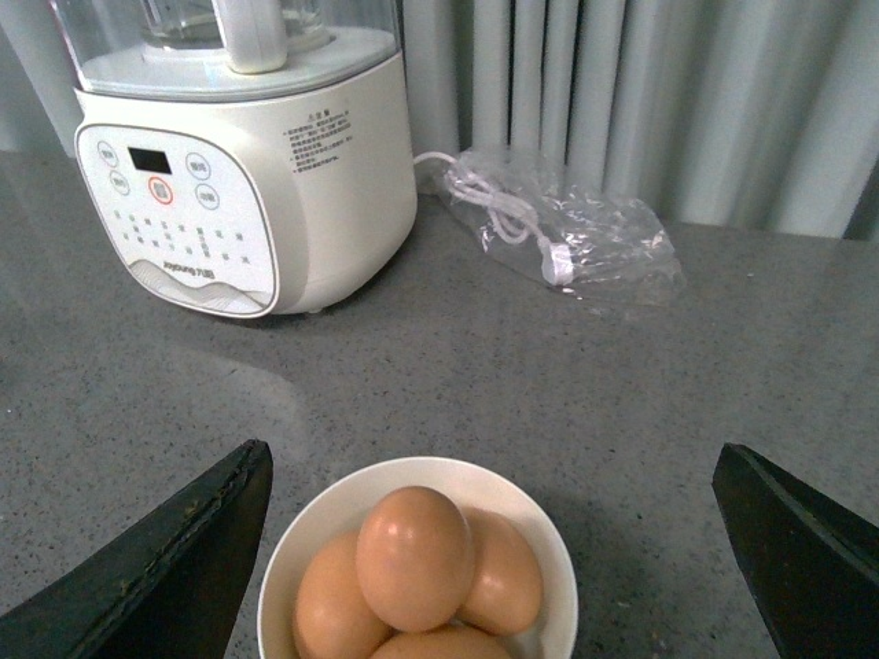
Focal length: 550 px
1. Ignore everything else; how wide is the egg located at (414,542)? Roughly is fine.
Approximately 41 mm.
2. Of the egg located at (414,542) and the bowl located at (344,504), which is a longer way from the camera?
The bowl.
